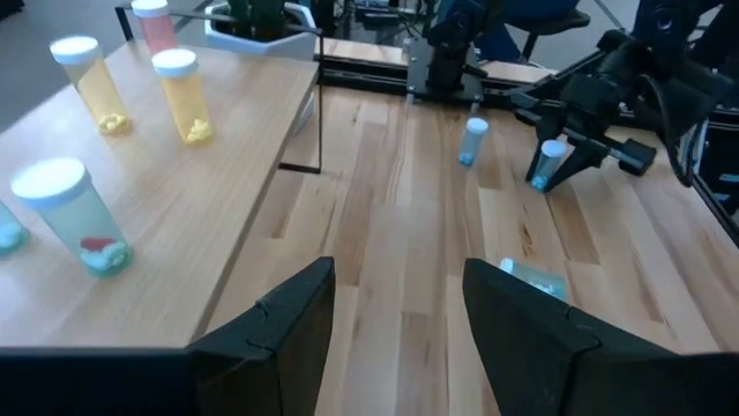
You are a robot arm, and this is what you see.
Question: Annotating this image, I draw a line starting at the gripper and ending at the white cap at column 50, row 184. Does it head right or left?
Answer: Left

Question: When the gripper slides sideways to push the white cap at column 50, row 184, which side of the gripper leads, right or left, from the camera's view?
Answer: Left

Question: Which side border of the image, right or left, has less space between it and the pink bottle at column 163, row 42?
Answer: Left

